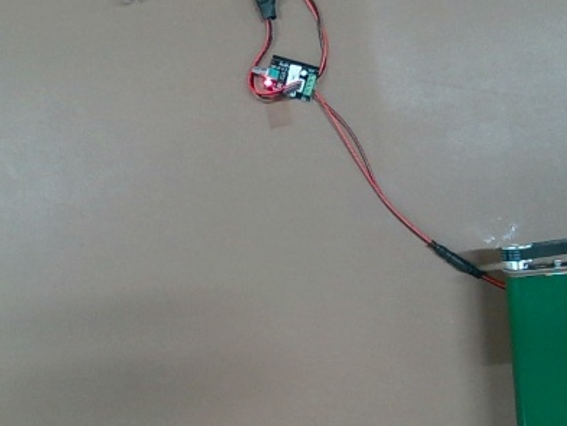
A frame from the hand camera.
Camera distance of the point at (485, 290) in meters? about 0.567 metres
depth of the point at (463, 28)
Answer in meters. about 0.560 metres
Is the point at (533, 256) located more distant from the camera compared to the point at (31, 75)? no
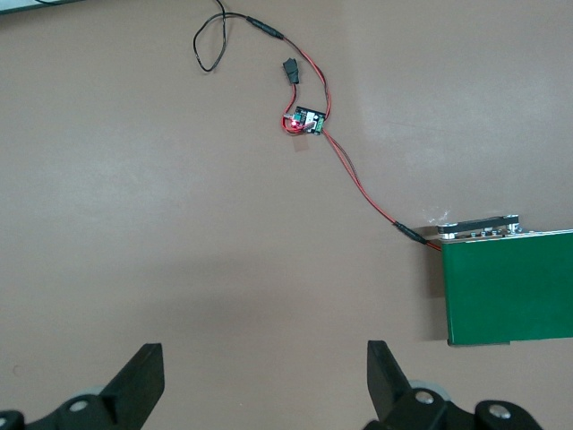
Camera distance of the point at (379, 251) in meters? about 0.568 metres
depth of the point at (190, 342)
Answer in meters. about 0.616 metres
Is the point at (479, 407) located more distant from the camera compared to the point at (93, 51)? no
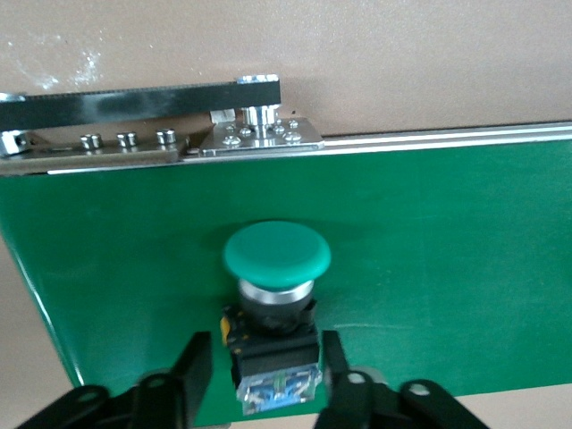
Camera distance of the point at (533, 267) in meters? about 0.168 metres
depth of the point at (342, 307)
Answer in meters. about 0.166 metres
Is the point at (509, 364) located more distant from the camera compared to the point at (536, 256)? yes
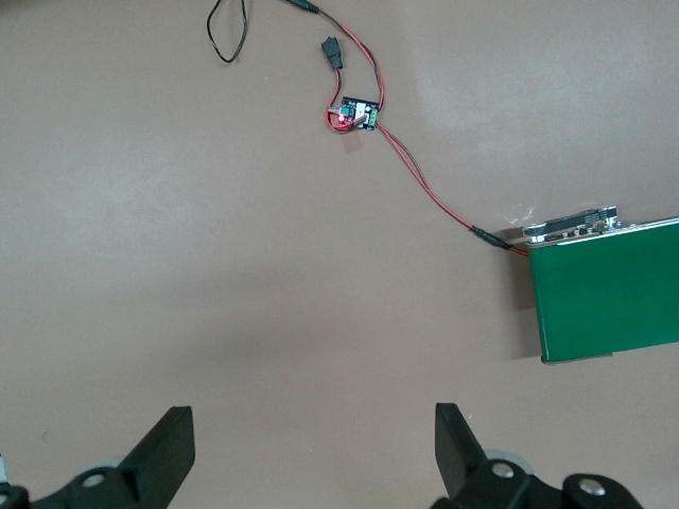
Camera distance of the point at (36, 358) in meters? about 0.649 metres
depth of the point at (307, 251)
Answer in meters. about 0.585 metres
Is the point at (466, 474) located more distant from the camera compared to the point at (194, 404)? no
